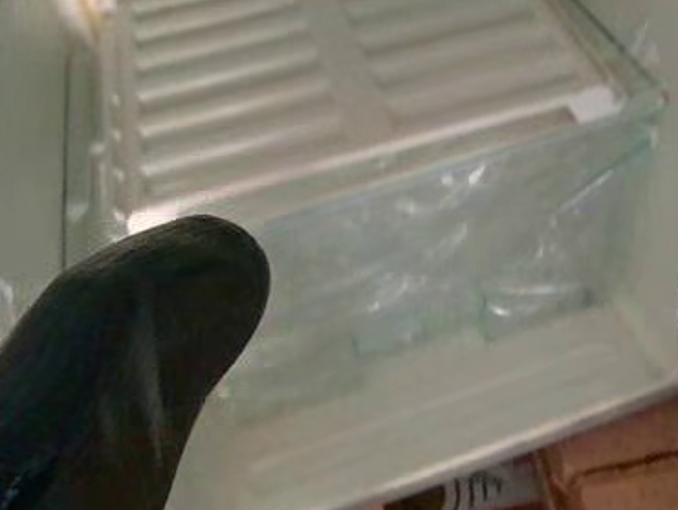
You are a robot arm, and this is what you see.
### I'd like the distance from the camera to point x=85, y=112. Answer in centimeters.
I'd estimate 53.5 cm.

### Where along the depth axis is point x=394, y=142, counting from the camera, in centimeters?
I'd estimate 45.4 cm.

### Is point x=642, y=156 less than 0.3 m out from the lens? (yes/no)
No

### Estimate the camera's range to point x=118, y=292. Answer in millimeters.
Roughly 75 mm.

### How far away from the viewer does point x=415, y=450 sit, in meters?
0.616 m, roughly.

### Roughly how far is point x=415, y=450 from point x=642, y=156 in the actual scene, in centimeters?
Somewhere around 29.3 cm.

